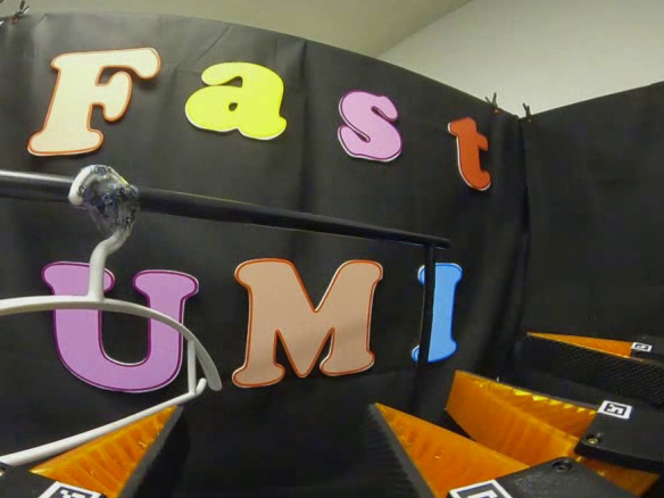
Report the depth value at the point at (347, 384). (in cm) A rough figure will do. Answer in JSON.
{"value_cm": 71}
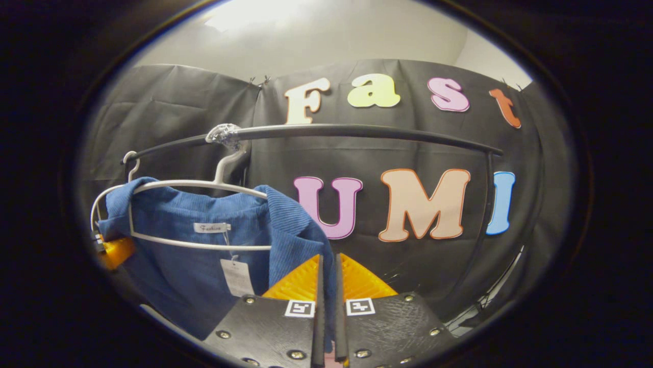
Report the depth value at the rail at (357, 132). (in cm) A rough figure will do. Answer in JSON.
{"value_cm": 19}
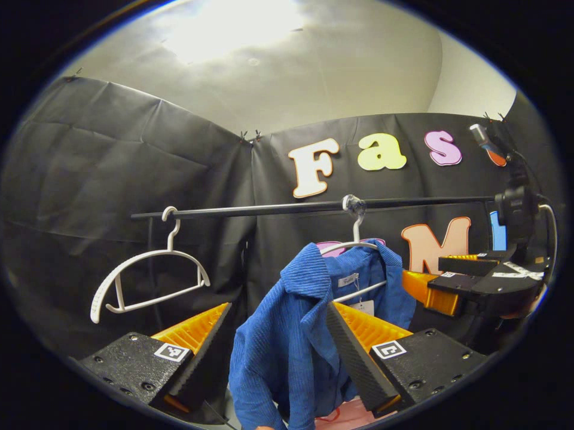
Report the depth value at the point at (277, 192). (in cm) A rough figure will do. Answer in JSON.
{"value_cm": 97}
